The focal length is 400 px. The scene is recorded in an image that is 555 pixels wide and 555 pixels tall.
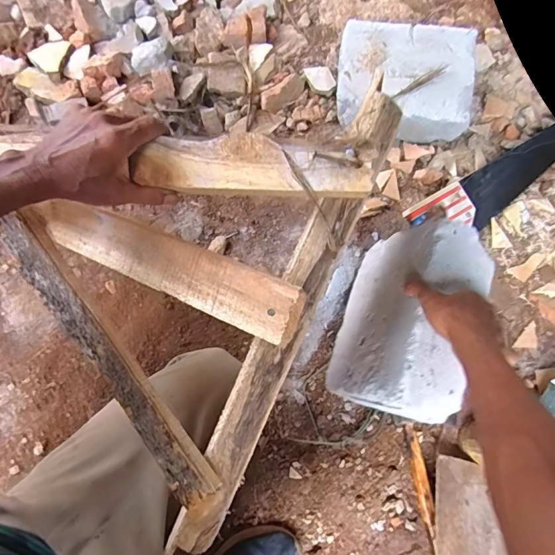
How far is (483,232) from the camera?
2.534ft

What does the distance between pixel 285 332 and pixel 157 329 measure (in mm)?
393

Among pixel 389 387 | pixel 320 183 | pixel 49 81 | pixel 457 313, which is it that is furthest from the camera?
pixel 49 81

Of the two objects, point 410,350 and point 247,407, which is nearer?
point 247,407

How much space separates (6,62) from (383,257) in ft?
2.975

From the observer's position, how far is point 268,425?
0.679 meters

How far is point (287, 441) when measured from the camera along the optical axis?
26.41 inches

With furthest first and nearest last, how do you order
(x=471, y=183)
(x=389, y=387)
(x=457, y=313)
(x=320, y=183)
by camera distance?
(x=471, y=183) → (x=389, y=387) → (x=457, y=313) → (x=320, y=183)

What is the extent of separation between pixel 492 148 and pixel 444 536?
0.711 m

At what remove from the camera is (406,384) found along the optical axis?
1.505ft

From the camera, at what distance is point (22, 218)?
1.583 feet

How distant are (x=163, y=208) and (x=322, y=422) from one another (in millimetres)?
496

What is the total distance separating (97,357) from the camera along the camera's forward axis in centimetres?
44.8

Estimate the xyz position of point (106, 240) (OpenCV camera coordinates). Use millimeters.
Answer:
(-197, -43, 459)

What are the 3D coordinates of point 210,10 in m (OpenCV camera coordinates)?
(-0.152, -0.611, 0.915)

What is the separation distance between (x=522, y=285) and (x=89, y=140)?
747 millimetres

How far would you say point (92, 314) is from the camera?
456 mm

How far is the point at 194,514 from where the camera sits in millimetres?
432

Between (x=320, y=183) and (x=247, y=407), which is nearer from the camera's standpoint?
(x=320, y=183)

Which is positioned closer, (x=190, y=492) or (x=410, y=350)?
(x=190, y=492)

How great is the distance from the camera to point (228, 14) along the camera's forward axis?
91.4cm

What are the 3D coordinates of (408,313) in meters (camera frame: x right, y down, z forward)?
(0.164, 0.045, 0.499)

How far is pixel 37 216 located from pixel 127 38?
2.057 ft
